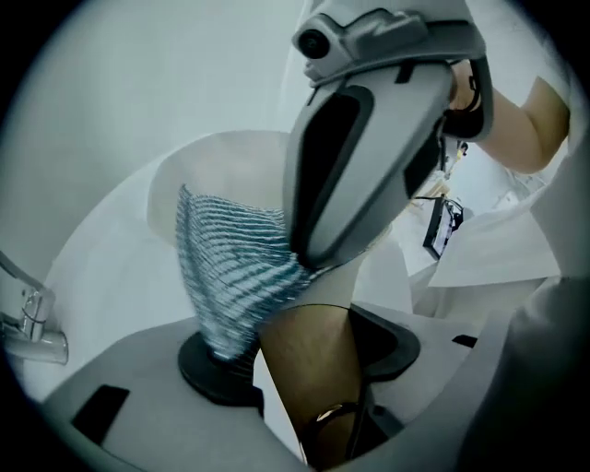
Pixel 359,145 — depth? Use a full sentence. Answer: The distance between the lens and pixel 359,145 is 46 millimeters.
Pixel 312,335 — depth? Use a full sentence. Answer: The distance between the lens and pixel 312,335 is 62 millimeters.
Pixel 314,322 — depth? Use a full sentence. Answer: The distance between the lens and pixel 314,322 is 67 millimeters.
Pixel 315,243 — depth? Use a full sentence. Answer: The distance between the lens and pixel 315,243 is 70 millimeters.
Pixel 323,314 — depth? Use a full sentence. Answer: The distance between the lens and pixel 323,314 is 70 millimeters.
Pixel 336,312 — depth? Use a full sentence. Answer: The distance between the lens and pixel 336,312 is 71 millimeters.
